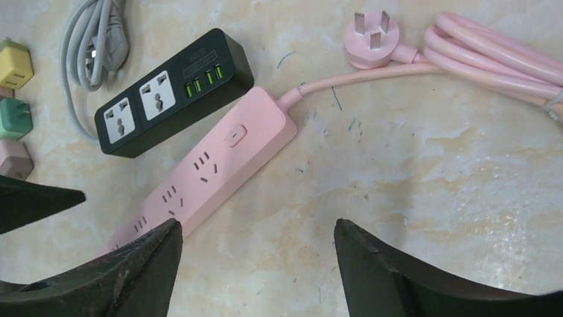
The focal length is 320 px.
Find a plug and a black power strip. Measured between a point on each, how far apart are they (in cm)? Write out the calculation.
Plug: pixel (374, 47), depth ≈ 21.3 cm
Black power strip: pixel (204, 78), depth ≈ 25.7 cm
Difference across the image ≈ 12.2 cm
Depth difference = 25.7 - 21.3 = 4.4 cm
Total distance = sqrt(difference across the image^2 + depth difference^2) = sqrt(12.2^2 + 4.4^2) = 13.0 cm
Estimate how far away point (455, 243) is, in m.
0.204
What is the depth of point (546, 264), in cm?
18.4
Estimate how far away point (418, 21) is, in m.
0.221
